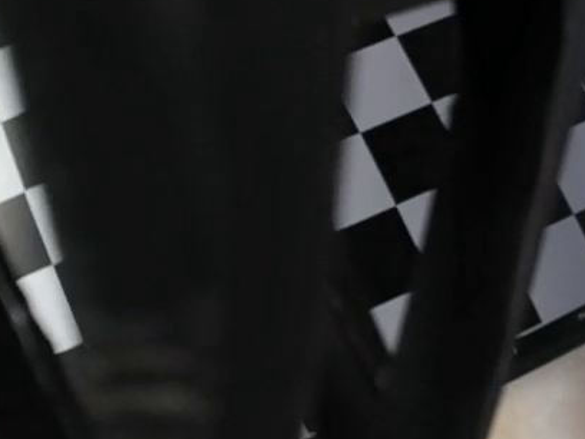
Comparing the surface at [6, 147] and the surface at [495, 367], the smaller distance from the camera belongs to the surface at [495, 367].
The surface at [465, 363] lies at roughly 0.078 metres from the camera.
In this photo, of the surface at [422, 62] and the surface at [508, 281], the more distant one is the surface at [422, 62].
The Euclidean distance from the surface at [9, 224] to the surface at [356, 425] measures 0.217 metres.
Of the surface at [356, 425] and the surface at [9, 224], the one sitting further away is the surface at [9, 224].
